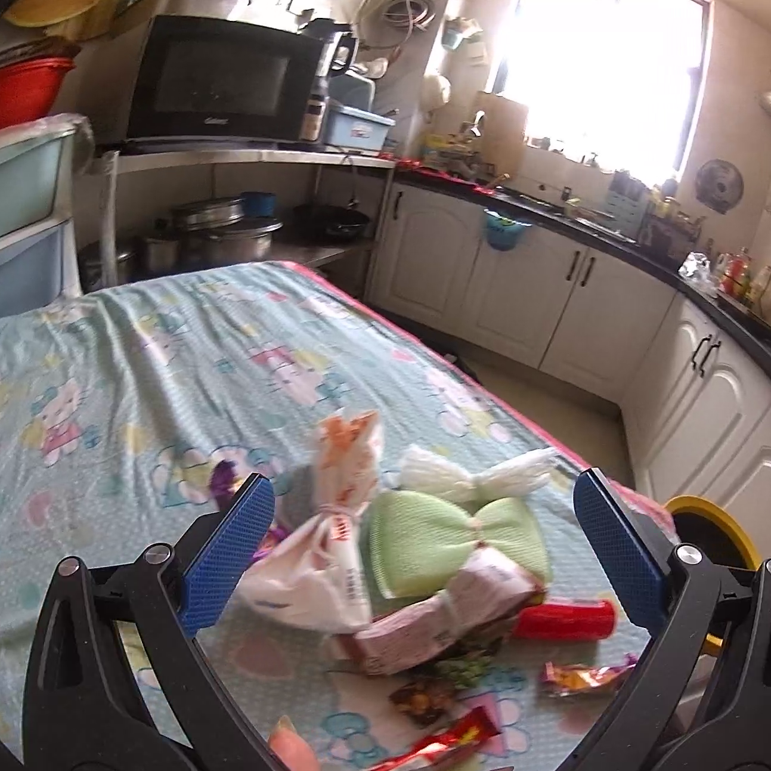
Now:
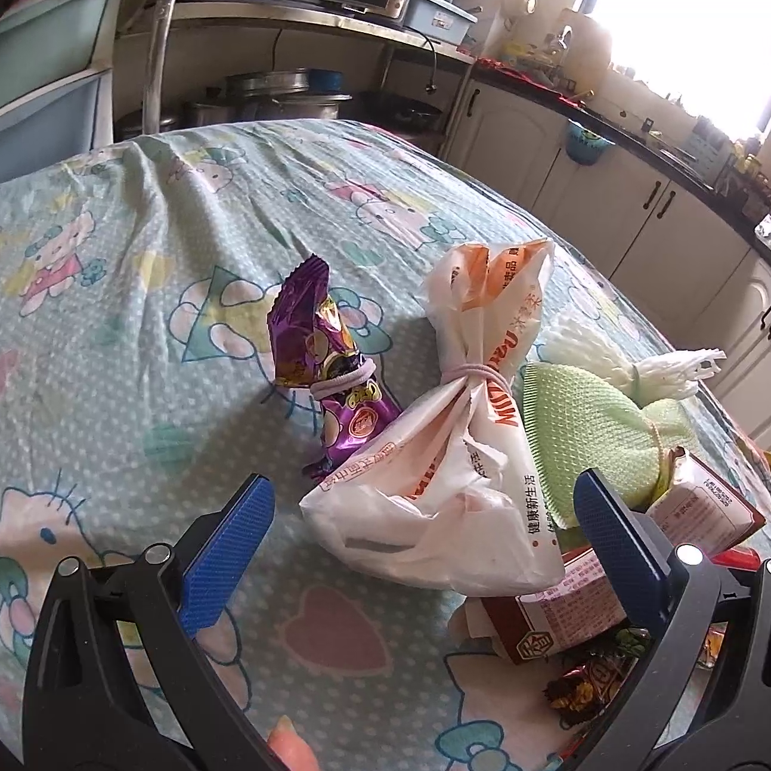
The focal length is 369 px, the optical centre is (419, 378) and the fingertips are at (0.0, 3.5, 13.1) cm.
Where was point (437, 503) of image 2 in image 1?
[294, 583]
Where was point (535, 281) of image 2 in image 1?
[366, 444]
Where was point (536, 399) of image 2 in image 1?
[381, 517]
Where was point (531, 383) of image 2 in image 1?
[379, 506]
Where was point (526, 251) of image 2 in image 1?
[363, 421]
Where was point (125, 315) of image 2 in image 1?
[122, 474]
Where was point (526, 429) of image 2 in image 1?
[369, 538]
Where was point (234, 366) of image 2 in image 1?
[195, 509]
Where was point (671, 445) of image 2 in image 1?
[483, 539]
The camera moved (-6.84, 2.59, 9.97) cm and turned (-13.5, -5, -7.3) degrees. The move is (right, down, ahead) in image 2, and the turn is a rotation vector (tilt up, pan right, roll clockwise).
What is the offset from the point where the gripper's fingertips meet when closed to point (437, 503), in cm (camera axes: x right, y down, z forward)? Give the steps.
Same point in image 1: (294, 583)
Lens distortion: too large to triangulate
Estimated depth ~ 9.9 cm
Right of the camera = (x - centre x) * depth / focal length = (437 - 419) * 9.9 / 369 = 0.5 cm
Down from the camera = (y - centre y) * depth / focal length = (503 - 378) * 9.9 / 369 = 3.4 cm
Offset = (right, down, depth) - fingertips = (0.5, 3.4, 9.9) - (0.0, 3.5, 13.1) = (0.5, -0.1, -3.2) cm
Between the fingers? maybe
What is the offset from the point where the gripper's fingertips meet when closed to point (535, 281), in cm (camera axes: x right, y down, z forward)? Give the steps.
Same point in image 1: (366, 444)
Lens distortion: small
Corrected for the turn = (366, 444) rotated by (13.5, 5, 7.3) degrees = (397, 351)
Disparity in x = 397 - 535 = -138 px
Pixels from centre = 397 - 419 = -22 px
Depth = (focal length * move right - pixels from centre * move ahead) / disparity = (369 * (-6.84) - (-22) * 9.97) / (-138) = (-2523.96 - (-219.34)) / (-138) = -2304.62 / (-138) = 16.7 cm
Right of the camera ~ 5.6 cm
Down from the camera ~ -4.6 cm
Offset = (right, down, depth) - fingertips = (5.6, -4.6, 16.7) - (0.0, 3.5, 13.1) = (5.6, -8.1, 3.6) cm
Between the fingers? no
